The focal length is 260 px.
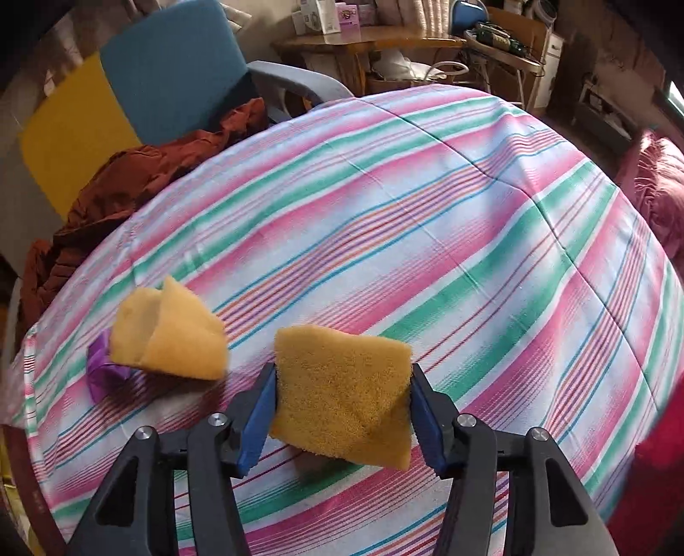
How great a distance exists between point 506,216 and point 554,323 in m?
0.090

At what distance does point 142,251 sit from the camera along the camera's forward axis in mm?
209

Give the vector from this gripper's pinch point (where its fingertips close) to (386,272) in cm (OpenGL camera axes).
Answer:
(2.8, 5.4, -3.7)

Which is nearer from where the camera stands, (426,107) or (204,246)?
(204,246)

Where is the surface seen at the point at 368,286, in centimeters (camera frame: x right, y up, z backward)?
(1.7, 0.8, -16.3)

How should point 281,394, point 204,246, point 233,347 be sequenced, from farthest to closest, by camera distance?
point 204,246, point 233,347, point 281,394

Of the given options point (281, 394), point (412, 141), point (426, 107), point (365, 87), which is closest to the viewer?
point (281, 394)

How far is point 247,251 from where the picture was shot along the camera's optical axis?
0.188m

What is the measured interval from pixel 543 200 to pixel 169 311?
29.2 centimetres

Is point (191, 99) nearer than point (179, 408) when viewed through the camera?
No

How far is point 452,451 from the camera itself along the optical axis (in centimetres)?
6.4

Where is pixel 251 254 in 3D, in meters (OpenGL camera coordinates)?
(-0.066, 0.034, -0.186)

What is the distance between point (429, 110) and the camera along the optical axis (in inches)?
9.99

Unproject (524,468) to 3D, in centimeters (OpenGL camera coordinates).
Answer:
(5.5, -5.1, -5.2)

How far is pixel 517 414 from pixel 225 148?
0.481m

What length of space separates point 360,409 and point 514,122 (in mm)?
381

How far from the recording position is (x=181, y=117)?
51.3 cm

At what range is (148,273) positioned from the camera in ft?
0.643

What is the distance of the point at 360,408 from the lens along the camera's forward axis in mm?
97

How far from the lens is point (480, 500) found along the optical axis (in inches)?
1.63

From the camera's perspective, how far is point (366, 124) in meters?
0.246

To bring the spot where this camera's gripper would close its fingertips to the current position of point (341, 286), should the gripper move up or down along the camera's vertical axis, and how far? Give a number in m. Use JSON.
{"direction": "up", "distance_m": 0.045}

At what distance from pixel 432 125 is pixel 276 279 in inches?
9.52

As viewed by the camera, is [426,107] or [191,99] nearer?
[426,107]

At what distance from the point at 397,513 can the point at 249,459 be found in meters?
0.094

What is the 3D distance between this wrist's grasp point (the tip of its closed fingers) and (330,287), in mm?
58

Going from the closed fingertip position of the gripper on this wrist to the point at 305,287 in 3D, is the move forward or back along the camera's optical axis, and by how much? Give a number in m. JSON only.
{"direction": "forward", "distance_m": 0.039}
